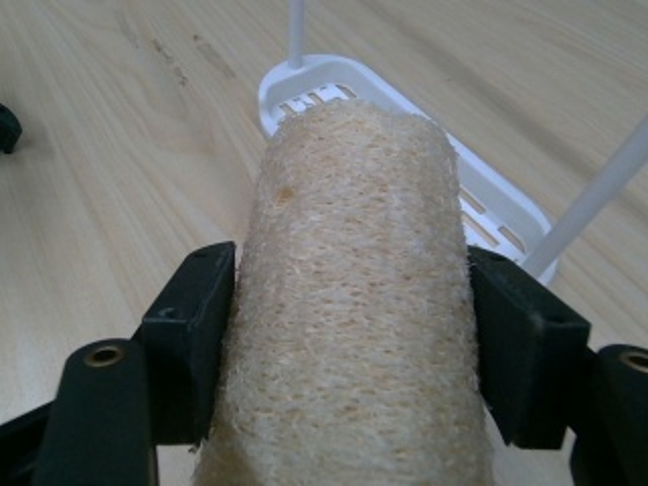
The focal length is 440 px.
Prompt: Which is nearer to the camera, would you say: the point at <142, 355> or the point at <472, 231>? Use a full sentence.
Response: Looking at the point at <142, 355> and the point at <472, 231>, the camera sits closer to the point at <142, 355>.

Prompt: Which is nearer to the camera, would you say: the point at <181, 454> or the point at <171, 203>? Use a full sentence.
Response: Looking at the point at <181, 454> and the point at <171, 203>, the camera sits closer to the point at <181, 454>.

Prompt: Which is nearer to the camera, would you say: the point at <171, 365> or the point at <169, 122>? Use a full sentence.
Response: Looking at the point at <171, 365> and the point at <169, 122>, the camera sits closer to the point at <171, 365>.

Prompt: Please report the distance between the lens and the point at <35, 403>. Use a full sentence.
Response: From the viewpoint of this photo, the point at <35, 403> is 14.6 centimeters away.

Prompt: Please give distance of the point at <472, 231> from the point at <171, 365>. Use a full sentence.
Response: The point at <472, 231> and the point at <171, 365> are 16.2 centimeters apart.

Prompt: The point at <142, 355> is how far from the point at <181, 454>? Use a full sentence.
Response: The straight-line distance between the point at <181, 454> and the point at <142, 355> is 8.7 centimeters.

